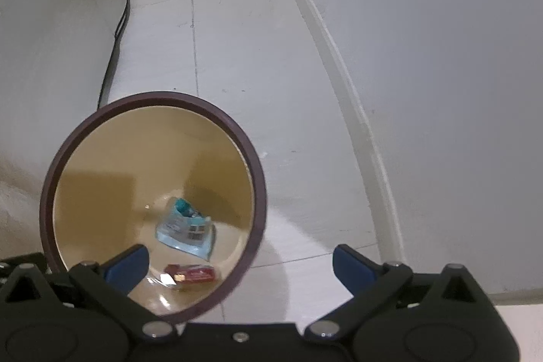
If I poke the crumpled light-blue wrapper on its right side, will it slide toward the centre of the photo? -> No
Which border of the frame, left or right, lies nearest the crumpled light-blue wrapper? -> Left
